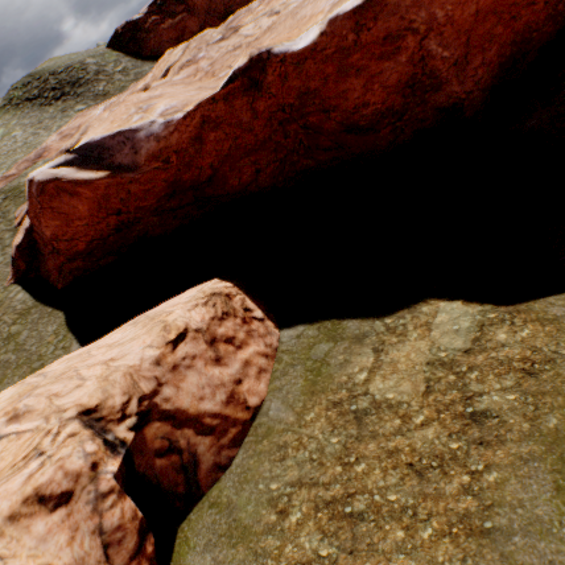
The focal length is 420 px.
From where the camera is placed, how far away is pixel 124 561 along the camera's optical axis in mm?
8782

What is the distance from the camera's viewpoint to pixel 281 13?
26.2 metres

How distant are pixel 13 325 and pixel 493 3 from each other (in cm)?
2597

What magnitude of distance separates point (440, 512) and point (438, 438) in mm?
1941

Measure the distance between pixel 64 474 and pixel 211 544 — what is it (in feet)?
13.4

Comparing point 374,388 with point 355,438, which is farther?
point 374,388

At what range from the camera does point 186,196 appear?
2129 cm

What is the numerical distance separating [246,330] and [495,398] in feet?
25.9

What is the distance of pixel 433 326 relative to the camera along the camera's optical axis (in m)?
14.1

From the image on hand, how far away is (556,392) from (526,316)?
9.10ft

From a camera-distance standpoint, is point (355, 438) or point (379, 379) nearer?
point (355, 438)

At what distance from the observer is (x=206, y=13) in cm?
5657

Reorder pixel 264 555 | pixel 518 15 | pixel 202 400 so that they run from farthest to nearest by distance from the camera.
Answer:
pixel 518 15 → pixel 202 400 → pixel 264 555

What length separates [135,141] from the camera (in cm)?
1871

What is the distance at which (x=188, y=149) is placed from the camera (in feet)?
61.8

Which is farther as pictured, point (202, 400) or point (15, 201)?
point (15, 201)

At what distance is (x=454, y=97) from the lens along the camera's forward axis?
2083 cm

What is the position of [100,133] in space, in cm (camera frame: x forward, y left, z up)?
(1928, 830, 664)

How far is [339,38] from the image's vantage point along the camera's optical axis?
1712 cm

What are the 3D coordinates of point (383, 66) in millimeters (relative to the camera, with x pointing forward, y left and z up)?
(18390, -3949, 8544)

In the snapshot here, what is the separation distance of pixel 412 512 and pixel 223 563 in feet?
15.6

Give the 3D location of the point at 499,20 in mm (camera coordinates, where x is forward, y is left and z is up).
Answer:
(20330, -9211, 11108)

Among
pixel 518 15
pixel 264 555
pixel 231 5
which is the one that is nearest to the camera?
pixel 264 555
